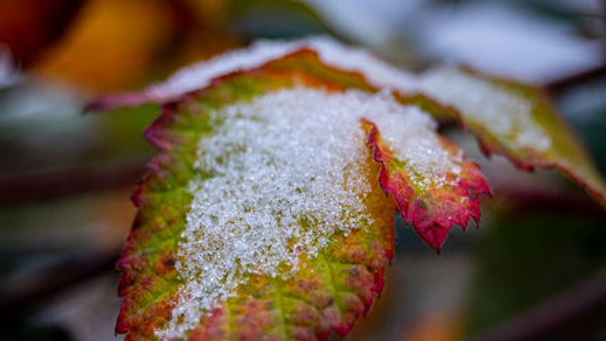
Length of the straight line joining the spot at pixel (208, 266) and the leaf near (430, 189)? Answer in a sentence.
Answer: A straight line from the spot at pixel (208, 266) to the leaf near (430, 189) would be 4 centimetres long.
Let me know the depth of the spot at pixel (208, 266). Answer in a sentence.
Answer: From the lens, the spot at pixel (208, 266) is about 14 centimetres away.
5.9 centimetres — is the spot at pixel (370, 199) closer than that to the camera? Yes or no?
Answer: No.
